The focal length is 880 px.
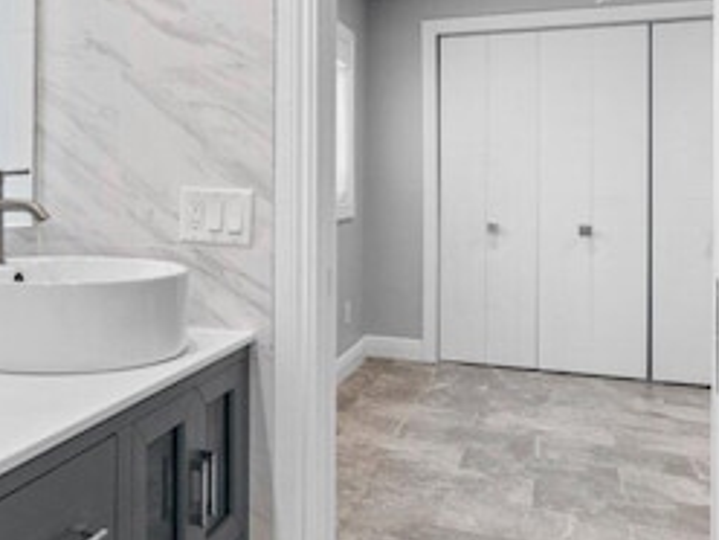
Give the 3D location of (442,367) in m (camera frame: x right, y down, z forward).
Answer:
(0.44, 0.56, 5.50)

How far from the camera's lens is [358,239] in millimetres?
5524

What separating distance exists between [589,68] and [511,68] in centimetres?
42

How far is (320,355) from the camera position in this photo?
178 centimetres

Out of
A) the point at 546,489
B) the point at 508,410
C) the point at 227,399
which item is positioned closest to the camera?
the point at 227,399

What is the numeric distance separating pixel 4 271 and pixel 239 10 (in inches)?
27.3

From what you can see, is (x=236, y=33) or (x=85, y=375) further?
(x=236, y=33)

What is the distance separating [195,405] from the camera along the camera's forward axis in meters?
1.51

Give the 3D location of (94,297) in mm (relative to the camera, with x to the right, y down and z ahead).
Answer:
(-424, 45, 1349)

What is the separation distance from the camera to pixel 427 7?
543 cm

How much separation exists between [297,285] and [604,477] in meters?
2.30

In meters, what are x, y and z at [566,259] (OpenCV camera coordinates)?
(1.14, -0.08, 5.44)

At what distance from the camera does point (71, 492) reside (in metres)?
1.12

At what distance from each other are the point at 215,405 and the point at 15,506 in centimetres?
64

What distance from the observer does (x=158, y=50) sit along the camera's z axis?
5.75ft

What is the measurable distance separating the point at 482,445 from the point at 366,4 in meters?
2.88

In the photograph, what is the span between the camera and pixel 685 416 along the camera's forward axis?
4.64m

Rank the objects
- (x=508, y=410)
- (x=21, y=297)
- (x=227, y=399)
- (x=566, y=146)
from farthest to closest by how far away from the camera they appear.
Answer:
1. (x=566, y=146)
2. (x=508, y=410)
3. (x=227, y=399)
4. (x=21, y=297)

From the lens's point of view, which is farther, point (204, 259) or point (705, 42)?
point (705, 42)

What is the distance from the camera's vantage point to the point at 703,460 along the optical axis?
393 cm

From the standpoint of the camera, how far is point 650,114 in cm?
524

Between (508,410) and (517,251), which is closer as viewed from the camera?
(508,410)

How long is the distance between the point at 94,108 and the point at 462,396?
335 centimetres
